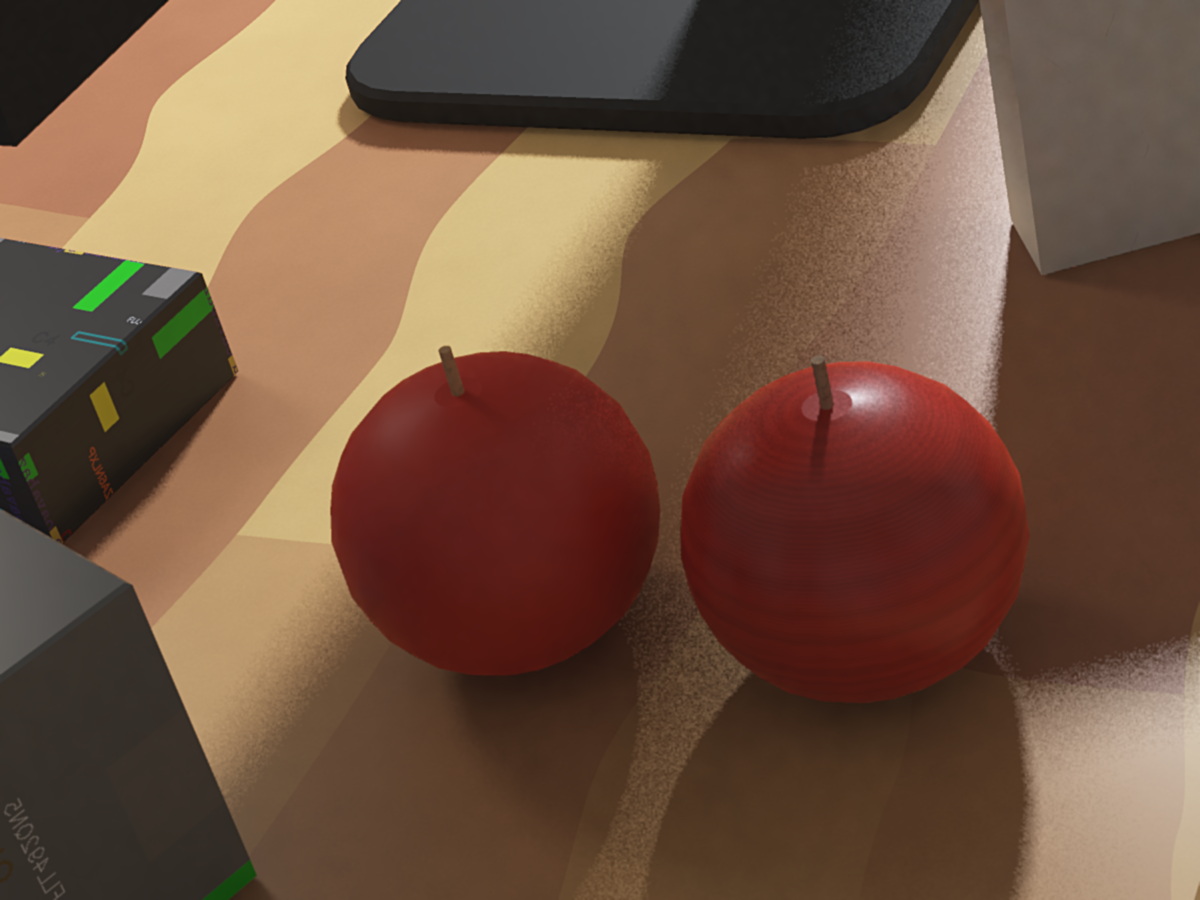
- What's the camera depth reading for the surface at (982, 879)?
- Approximately 43.7 cm
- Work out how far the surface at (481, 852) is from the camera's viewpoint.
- Approximately 46.8 cm
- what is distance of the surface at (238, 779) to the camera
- Approximately 49.9 cm
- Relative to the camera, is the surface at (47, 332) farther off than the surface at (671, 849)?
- Yes
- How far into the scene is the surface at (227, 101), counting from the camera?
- Approximately 73.1 cm
